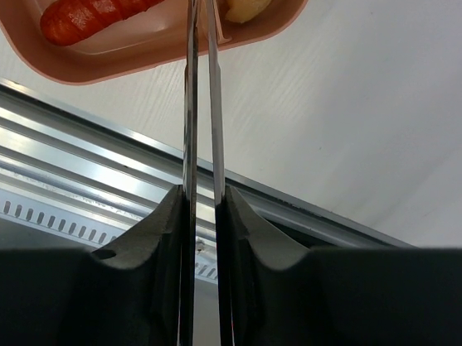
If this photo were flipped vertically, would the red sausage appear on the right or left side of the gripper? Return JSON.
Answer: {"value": "left"}
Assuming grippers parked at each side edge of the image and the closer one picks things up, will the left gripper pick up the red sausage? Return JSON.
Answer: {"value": "yes"}
